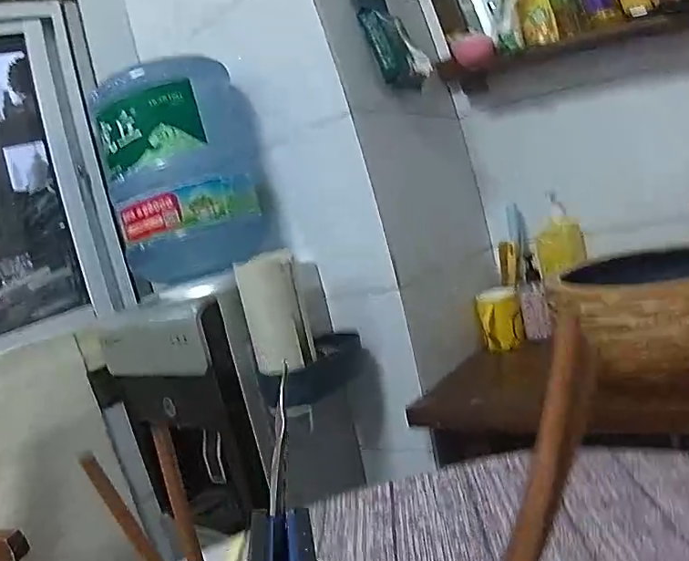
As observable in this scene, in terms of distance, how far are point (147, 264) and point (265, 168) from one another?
0.276 metres

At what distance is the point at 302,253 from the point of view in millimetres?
1000

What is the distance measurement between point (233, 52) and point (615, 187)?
0.764 metres

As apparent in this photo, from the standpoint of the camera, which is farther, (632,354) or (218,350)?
(218,350)

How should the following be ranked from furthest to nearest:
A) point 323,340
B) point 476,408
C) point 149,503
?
point 149,503
point 323,340
point 476,408

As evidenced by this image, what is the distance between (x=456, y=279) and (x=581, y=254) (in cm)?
26.6

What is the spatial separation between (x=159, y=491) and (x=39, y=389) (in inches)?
12.02

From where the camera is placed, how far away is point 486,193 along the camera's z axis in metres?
1.183

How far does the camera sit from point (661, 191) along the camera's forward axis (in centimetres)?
95.1

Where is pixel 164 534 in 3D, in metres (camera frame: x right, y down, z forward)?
(-0.357, 0.502, 0.999)

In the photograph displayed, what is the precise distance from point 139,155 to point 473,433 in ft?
2.206

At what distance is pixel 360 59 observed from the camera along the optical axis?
92.8cm

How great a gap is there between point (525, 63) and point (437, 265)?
1.483 ft

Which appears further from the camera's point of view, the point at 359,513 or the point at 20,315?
the point at 20,315

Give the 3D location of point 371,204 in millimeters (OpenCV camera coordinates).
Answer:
(44, -122, 899)

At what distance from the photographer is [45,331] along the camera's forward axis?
0.945 meters

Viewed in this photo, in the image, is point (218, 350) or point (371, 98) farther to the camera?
point (371, 98)

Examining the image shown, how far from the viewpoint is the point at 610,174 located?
1.009m

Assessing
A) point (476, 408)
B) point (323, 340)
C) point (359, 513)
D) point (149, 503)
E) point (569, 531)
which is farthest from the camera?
point (149, 503)

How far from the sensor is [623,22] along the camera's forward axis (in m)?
0.843

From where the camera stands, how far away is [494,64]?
102.4 cm

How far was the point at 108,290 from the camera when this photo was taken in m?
1.053

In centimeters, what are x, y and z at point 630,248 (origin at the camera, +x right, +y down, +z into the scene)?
(56.5, -8.4, 101.1)
